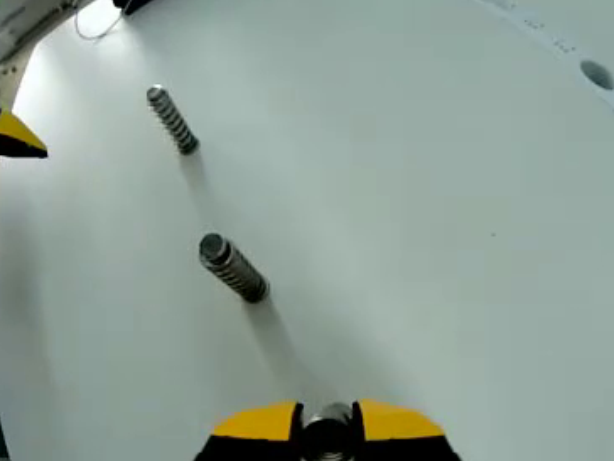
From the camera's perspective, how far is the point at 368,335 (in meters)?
0.167

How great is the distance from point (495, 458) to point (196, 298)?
0.588 feet

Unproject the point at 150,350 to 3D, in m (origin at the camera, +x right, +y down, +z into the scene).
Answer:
(-0.090, 0.068, 0.181)

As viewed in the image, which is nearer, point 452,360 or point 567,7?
point 452,360

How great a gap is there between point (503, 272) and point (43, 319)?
0.305 metres

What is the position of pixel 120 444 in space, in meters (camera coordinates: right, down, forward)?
(-0.110, 0.122, 0.157)

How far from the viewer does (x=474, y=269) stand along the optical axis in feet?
0.562

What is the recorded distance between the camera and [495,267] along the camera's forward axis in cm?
16.9

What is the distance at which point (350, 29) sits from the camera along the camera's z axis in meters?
0.281

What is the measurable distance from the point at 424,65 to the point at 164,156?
210 millimetres

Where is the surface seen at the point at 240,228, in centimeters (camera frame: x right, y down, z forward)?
(-3.9, -0.1, 20.6)

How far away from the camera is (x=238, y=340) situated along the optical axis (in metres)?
0.176

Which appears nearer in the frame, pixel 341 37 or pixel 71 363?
pixel 71 363

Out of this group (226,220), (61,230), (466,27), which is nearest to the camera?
(226,220)

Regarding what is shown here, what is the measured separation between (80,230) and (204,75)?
0.167m

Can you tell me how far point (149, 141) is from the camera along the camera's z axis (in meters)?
0.258

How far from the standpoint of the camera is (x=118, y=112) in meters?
0.287

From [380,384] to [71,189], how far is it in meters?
0.277

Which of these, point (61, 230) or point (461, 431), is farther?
point (61, 230)

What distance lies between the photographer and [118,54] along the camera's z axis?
34.8 centimetres

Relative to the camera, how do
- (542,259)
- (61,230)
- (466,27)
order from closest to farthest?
1. (542,259)
2. (61,230)
3. (466,27)

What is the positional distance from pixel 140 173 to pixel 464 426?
0.263 m

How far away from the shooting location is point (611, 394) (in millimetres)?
123
